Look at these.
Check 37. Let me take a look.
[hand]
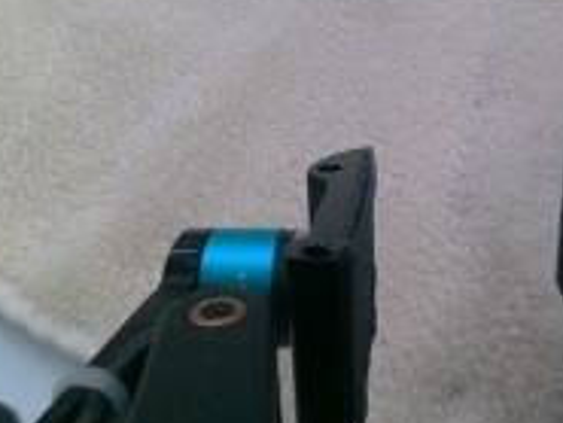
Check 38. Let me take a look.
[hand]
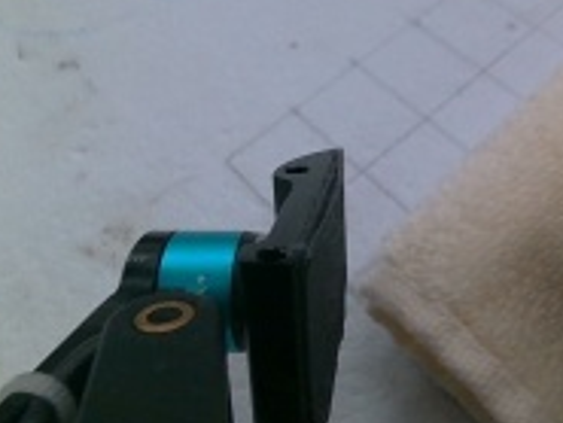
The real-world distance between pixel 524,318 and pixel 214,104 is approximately 9.3 cm.
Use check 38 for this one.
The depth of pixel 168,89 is 16.6 cm.
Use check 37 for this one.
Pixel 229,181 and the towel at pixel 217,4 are 6.5 cm apart.
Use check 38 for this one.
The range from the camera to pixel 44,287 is 14.5 cm.
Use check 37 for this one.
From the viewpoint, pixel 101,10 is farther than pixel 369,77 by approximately 2.9 cm.
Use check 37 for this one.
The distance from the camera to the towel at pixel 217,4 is 20.7 cm.
